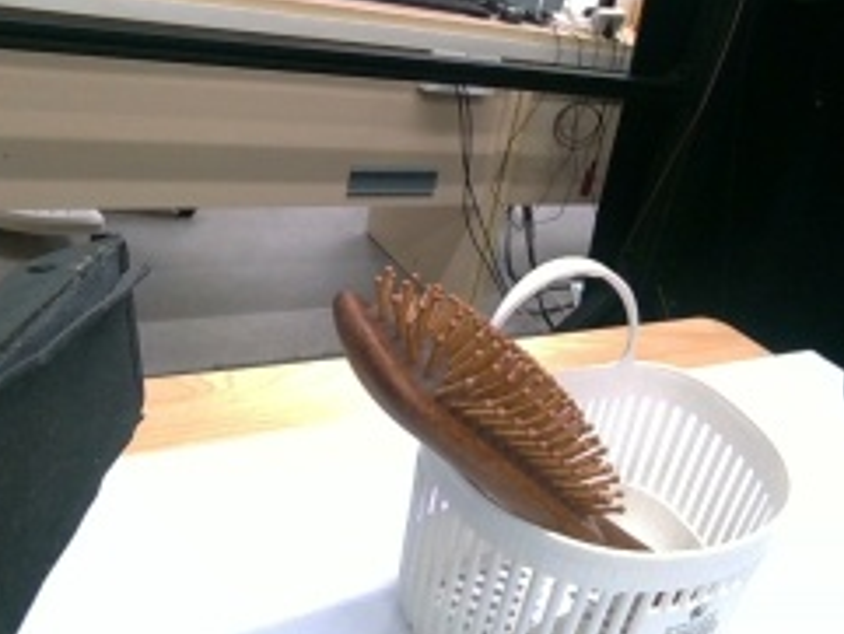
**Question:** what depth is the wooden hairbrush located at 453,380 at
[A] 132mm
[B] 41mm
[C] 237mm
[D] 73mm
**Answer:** C

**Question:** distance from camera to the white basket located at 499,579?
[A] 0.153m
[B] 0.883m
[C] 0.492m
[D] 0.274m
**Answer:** D

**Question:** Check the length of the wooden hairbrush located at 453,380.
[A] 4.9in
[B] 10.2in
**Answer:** A

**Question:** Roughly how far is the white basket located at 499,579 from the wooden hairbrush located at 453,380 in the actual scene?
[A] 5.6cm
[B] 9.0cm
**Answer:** B

